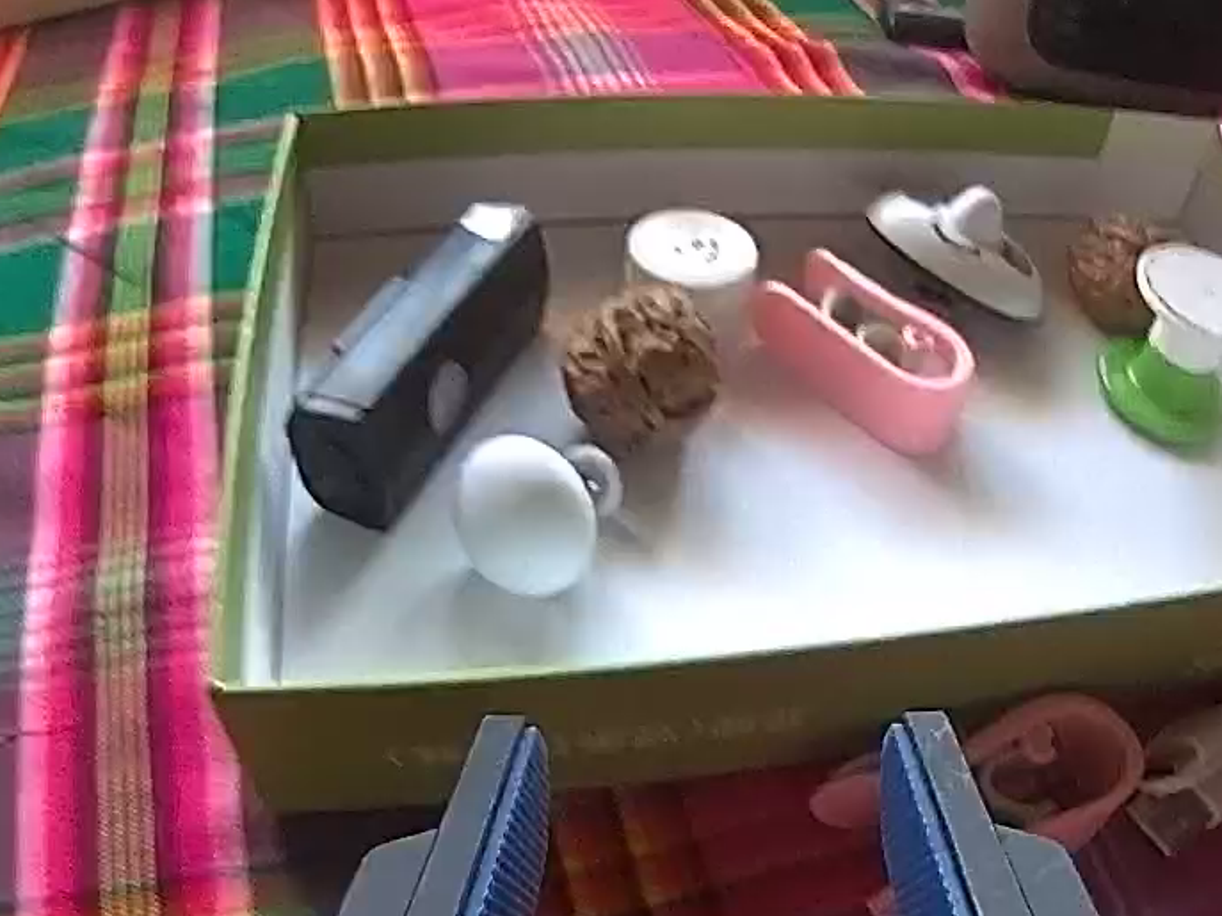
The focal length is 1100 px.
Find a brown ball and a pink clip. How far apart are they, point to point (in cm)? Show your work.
Brown ball: at (644, 353), depth ≈ 19.0 cm
Pink clip: at (872, 353), depth ≈ 21.0 cm
Offset in the image plane ≈ 4.3 cm
Depth offset = 21.0 − 19.0 = 2.0 cm
Distance = √(offset in the image plane² + depth offset²) = √(4.3² + 2.0²) = 4.7 cm
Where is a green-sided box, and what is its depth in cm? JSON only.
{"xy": [794, 586], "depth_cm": 19.1}
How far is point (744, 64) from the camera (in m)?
0.33
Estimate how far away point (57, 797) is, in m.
0.15
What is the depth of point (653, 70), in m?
0.32
